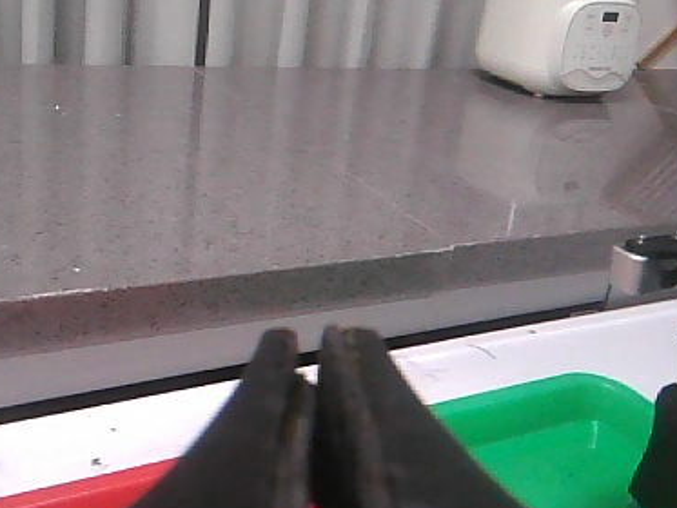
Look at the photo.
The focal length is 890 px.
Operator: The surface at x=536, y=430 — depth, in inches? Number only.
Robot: 27.0
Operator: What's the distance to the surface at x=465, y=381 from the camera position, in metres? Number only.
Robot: 0.747
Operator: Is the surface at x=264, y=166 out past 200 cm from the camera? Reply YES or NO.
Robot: NO
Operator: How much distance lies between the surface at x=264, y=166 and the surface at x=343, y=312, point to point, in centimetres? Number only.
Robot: 22.1
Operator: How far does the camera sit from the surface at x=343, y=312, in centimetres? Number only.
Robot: 72.9
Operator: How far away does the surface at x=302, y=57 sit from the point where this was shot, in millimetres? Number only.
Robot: 1350
